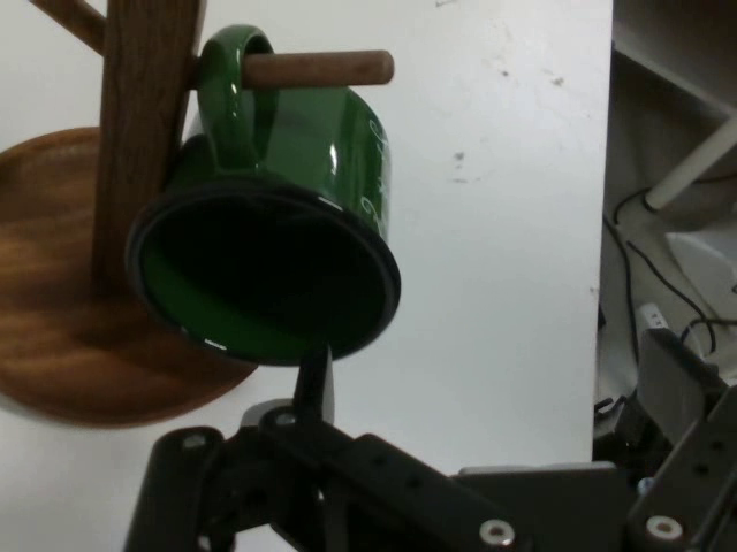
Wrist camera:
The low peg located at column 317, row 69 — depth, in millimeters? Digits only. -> 204
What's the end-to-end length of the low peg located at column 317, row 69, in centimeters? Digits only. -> 4.5
